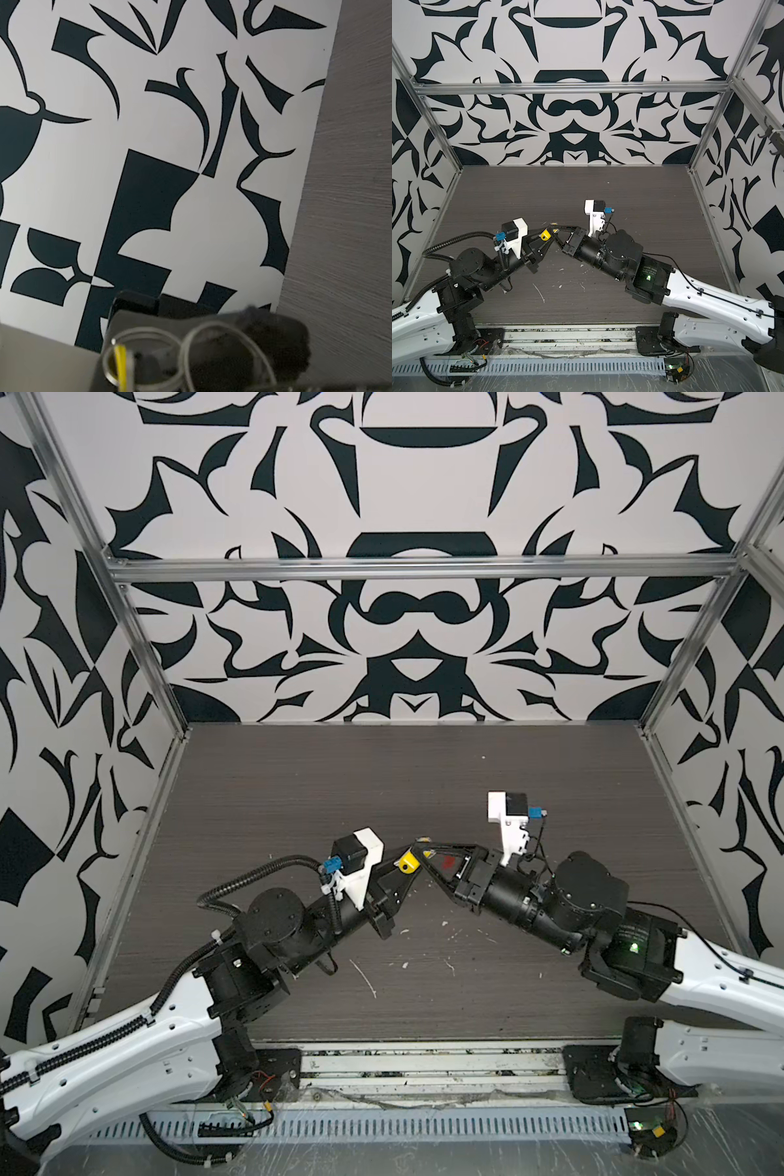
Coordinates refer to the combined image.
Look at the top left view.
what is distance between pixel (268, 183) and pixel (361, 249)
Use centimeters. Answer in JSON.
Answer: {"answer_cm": 23.7}
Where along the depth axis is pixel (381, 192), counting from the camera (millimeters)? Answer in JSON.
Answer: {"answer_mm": 563}
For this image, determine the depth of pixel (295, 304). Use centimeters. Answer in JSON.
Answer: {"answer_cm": 66.6}
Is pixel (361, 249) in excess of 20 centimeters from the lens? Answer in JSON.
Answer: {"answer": true}
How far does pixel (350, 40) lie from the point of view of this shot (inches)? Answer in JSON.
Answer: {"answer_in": 27.4}
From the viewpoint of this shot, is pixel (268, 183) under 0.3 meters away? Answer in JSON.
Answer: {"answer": false}
